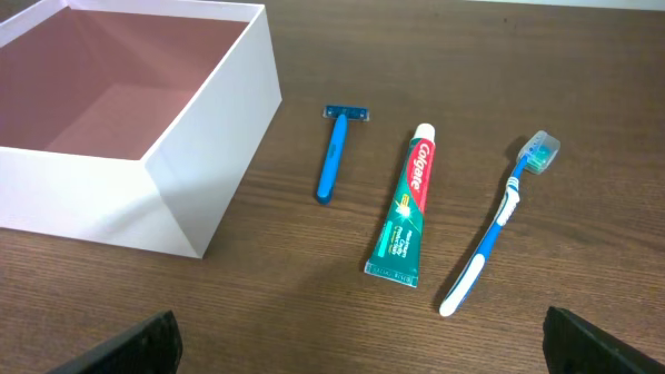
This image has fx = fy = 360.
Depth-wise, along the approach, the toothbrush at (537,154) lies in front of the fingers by two hundred twelve millimetres.
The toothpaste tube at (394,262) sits one hundred forty-three millimetres from the gripper's fingertips.
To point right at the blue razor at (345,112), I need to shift nine millimetres to the left and four millimetres up.
